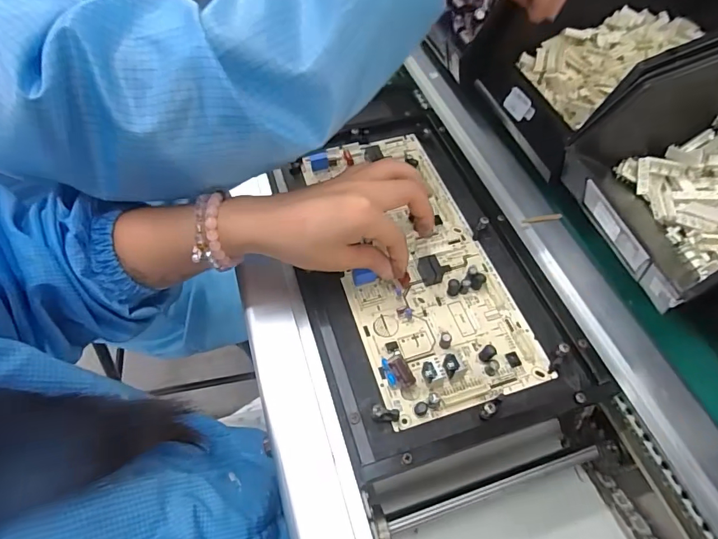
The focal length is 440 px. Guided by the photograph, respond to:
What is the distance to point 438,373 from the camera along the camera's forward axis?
30.5 cm

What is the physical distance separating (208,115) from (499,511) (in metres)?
0.39

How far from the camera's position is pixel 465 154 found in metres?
0.45

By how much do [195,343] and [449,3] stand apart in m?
0.55

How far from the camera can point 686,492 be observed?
0.29m

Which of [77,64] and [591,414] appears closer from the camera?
[77,64]

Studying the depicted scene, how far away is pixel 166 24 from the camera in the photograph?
27.1cm

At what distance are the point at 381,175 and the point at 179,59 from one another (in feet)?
0.50

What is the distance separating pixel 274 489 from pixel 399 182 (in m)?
0.26

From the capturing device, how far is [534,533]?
1.217 feet

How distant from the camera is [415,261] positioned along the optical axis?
1.273 feet

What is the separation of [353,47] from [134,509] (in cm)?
28.8

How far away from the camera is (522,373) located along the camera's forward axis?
33.1 cm

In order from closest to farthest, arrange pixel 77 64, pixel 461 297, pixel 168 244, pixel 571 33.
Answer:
pixel 77 64 → pixel 168 244 → pixel 461 297 → pixel 571 33

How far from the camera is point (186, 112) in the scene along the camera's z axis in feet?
0.89

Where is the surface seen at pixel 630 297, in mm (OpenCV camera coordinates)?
(221, 23, 360)

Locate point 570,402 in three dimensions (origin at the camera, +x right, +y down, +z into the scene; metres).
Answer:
(0.149, 0.093, 0.310)

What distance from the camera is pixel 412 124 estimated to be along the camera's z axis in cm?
47.8

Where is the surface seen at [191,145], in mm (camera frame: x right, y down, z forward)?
(-106, -79, 281)

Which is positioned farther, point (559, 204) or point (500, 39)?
point (500, 39)

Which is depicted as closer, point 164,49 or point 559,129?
point 164,49

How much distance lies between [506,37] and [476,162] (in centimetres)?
13.3

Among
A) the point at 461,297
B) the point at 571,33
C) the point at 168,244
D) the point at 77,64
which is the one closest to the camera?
the point at 77,64
